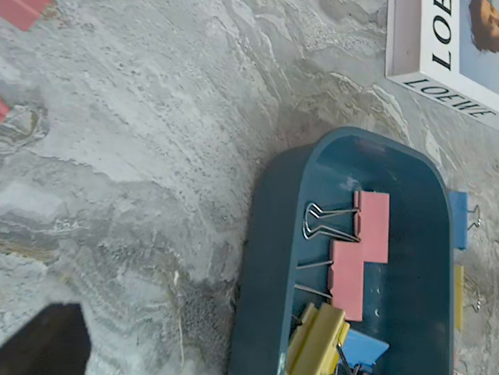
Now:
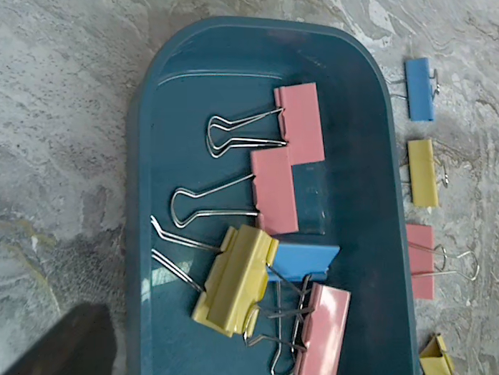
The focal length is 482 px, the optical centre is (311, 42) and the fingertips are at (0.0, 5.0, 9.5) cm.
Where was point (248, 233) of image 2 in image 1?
[331, 312]
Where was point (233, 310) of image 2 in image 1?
out of view
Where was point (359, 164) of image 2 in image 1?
[414, 274]
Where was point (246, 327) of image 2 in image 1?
out of view
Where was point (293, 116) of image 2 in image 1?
[367, 218]
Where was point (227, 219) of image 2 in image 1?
[308, 296]
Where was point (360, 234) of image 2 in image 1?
[406, 337]
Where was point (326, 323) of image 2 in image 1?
out of view
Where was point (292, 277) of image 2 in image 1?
[350, 363]
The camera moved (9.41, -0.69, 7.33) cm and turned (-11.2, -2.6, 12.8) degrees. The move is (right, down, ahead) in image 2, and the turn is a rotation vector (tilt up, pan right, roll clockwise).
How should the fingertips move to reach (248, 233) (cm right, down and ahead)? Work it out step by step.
In image 1: (331, 312)
Lens distortion: small
With the camera's turn undone = (331, 312) rotated by (11.2, 2.6, -12.8) degrees = (395, 189)
Disparity in x = 395 - 248 = 147 px
Pixels from centre = 395 - 311 = 84 px
Depth = (focal length · move right - pixels from centre · move ahead) / disparity = (482 · 9.41 - 84 · 7.33) / 147 = (4535.62 - 615.72) / 147 = 3919.9 / 147 = 26.7 cm
Right of the camera ≈ -3.5 cm
Down from the camera ≈ 9.9 cm
From the fingertips = (right, down, depth) - fingertips = (-3.5, 9.9, 26.7) - (0.0, 5.0, 9.5) = (-3.5, 4.9, 17.2) cm
Between the fingers? no
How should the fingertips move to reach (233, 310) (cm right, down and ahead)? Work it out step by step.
In image 1: out of view, so can't triangulate
Estimated depth ≈ 25.5 cm
Right of the camera ≈ -4.2 cm
Down from the camera ≈ 13.2 cm
From the fingertips = (right, down, depth) - fingertips = (-4.2, 13.2, 25.5) - (0.0, 5.0, 9.5) = (-4.2, 8.2, 16.0) cm
Between the fingers? no
